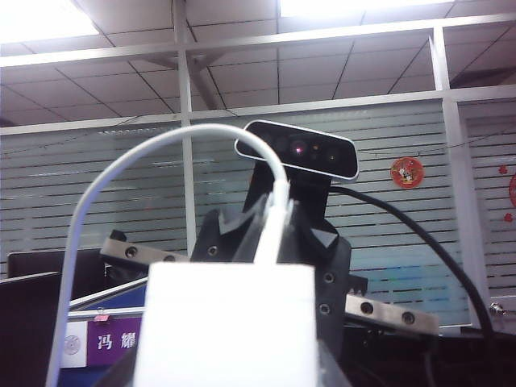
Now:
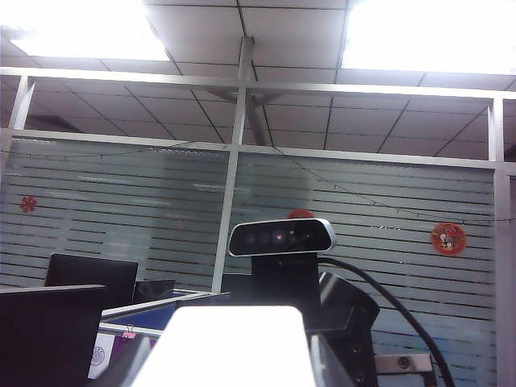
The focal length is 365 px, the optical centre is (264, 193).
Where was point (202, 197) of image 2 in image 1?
[162, 173]
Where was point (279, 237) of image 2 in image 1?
moved
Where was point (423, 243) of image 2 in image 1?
[385, 181]
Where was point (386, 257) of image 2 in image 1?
[352, 200]
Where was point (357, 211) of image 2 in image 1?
hidden
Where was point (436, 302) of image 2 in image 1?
[404, 234]
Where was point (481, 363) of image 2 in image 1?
[452, 281]
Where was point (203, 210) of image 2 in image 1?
[166, 186]
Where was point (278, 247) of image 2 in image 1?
moved
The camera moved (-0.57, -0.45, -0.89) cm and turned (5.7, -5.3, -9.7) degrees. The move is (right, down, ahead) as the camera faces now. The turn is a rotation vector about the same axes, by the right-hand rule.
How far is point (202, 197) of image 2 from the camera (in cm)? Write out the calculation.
Same point in image 1: (162, 173)
Lens distortion: small
With the camera's turn undone = (162, 173) rotated by (-5.7, 5.3, 9.7) degrees = (199, 196)
Shift in x = 199 - 202 = -3 px, too small to triangulate
Depth ~ 120.1 cm
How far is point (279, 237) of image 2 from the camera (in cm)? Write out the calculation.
Same point in image 1: it moved, so can't triangulate
Depth ~ 25.1 cm
